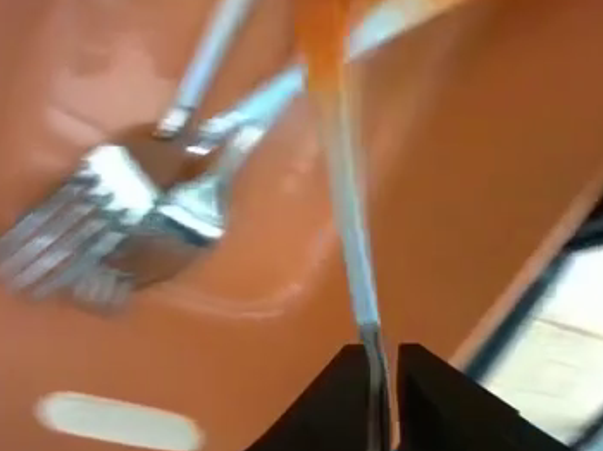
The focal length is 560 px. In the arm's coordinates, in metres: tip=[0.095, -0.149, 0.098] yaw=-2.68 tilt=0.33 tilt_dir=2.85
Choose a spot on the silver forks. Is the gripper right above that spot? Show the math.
Silver forks: pixel (107, 236)
Spot straight below the gripper: (280, 161)
Gap right in the picture ≈ -0.062 m
Gap up in the picture ≈ -0.017 m
Picture right, in the arm's axes = (cos(yaw), sin(yaw)) = (cos(-2.68), sin(-2.68)) = (-0.895, -0.445)
Picture up, in the arm's axes = (-sin(yaw), cos(yaw)) = (0.445, -0.895)
Move = gap right × picture right + gap up × picture up = -0.062 × (-0.895, -0.445) + (-0.017) × (0.445, -0.895) = (0.048, 0.043) m
Goal = tip + move = (0.095, -0.149) + (0.048, 0.043) = (0.143, -0.106) m
Distance to move = √(0.048² + 0.043²) = 0.064 m
Lined up (within 0.02 m)? 0.064 ≥ 0.02, so no
